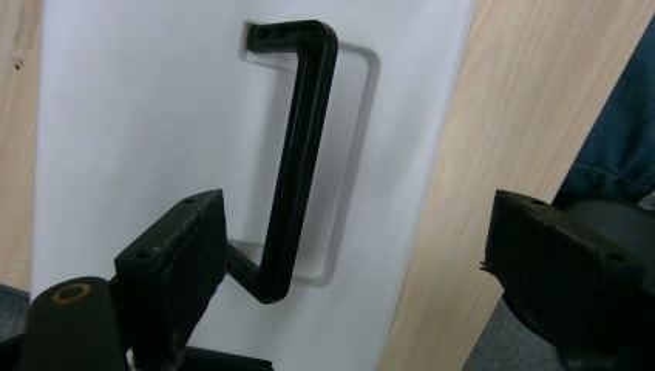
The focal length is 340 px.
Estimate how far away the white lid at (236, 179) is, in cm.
15.6
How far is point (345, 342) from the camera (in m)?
0.17
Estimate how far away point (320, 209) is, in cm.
16.0
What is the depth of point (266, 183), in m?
0.16
